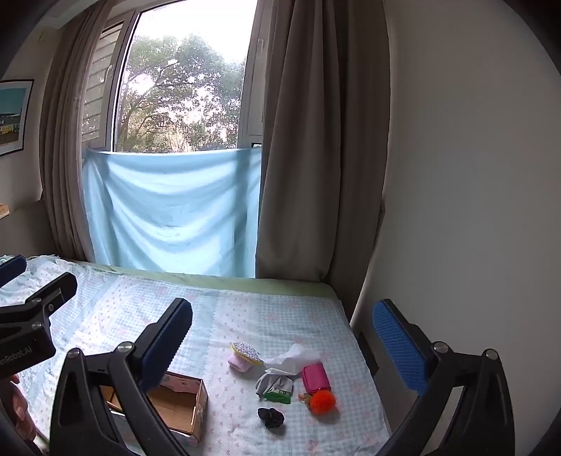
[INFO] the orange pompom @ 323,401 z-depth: 17.4 inches.
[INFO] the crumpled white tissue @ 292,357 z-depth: 24.4 inches.
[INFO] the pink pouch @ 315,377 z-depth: 21.0 inches.
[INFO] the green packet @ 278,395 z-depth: 19.4 inches.
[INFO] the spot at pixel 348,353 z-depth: 25.8 inches.
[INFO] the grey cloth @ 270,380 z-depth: 20.9 inches.
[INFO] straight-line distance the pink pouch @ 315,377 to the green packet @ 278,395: 4.8 inches.
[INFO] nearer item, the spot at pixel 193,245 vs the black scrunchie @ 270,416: The black scrunchie @ 270,416.
